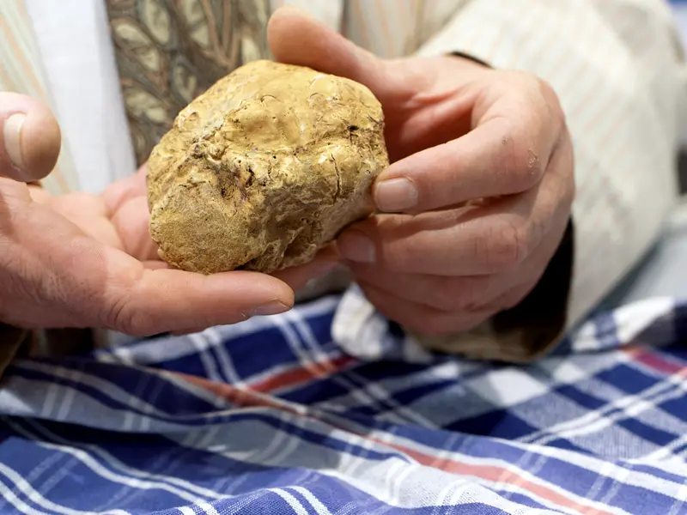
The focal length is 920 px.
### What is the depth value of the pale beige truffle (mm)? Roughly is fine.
~292 millimetres

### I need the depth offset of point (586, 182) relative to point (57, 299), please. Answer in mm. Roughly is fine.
~116 millimetres

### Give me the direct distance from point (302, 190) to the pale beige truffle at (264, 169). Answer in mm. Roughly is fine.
~14 millimetres

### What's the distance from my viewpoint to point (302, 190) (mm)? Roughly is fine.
~296 millimetres

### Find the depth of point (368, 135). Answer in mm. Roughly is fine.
~311 millimetres

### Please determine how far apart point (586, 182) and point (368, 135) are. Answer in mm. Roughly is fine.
~147 millimetres

